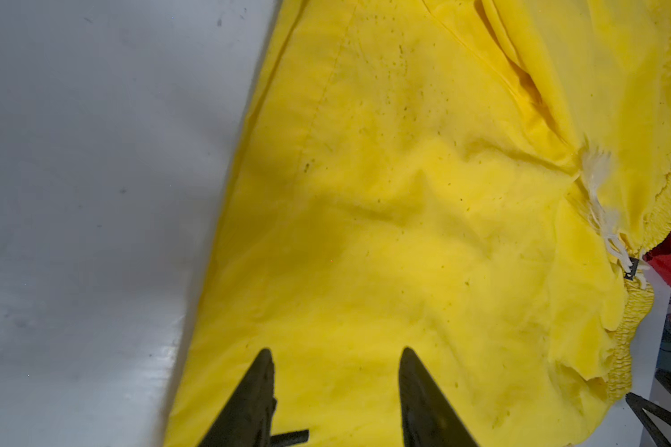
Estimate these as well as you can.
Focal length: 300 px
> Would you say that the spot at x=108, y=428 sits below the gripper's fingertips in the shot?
Yes.
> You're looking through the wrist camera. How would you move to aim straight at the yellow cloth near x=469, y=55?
Aligning the claw with the yellow cloth in the gripper's own frame takes 0.083 metres to the right and 0.074 metres up.
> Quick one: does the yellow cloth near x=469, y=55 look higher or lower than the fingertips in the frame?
The yellow cloth near x=469, y=55 is higher in the frame.
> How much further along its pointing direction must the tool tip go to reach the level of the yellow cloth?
In the pointing direction, the distance still to close between the jaws and the yellow cloth is 0.133 metres.
